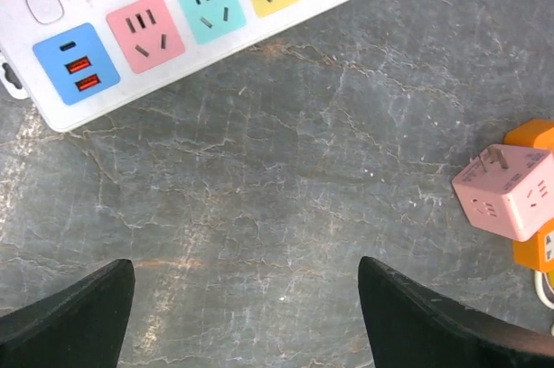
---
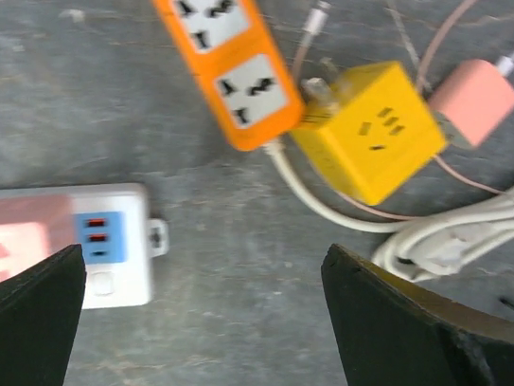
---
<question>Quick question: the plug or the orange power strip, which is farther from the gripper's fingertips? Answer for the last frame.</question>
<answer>the orange power strip</answer>
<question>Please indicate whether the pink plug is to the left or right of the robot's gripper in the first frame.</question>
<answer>right</answer>
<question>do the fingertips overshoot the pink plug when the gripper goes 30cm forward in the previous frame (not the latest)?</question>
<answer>yes</answer>
